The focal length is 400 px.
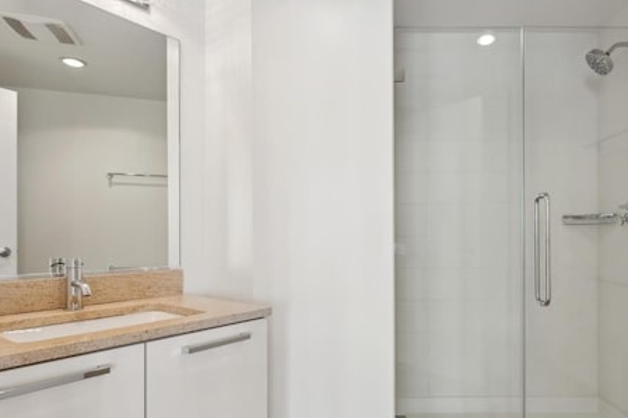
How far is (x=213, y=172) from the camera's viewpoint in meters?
1.91

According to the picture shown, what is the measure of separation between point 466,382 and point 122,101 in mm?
2255

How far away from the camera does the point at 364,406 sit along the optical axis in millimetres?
1697

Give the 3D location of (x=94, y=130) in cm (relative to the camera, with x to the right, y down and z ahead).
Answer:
(-87, -31, 166)

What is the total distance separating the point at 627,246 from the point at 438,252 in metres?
1.06

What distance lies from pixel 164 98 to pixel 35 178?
0.62 metres

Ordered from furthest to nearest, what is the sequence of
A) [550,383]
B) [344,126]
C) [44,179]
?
[550,383] → [344,126] → [44,179]

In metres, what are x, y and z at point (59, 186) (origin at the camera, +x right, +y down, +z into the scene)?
(-0.95, -0.08, 1.55)

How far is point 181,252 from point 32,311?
0.60 m

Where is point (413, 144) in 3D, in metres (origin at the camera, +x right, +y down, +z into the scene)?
(0.56, -0.35, 2.22)

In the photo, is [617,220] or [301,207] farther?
[617,220]

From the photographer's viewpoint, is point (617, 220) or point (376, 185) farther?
point (617, 220)

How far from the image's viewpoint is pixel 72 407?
0.99 meters

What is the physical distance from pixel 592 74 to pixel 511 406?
190 centimetres

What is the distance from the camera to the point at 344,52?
183cm

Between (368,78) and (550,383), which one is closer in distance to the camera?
(368,78)

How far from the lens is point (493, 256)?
218cm

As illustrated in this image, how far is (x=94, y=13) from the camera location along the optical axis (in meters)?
1.69

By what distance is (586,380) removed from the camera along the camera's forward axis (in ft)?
7.12

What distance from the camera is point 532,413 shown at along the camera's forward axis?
2042mm

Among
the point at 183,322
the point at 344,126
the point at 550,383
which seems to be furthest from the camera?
the point at 550,383

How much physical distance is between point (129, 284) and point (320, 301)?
2.67 ft

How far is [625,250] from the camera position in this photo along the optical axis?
2.13 meters
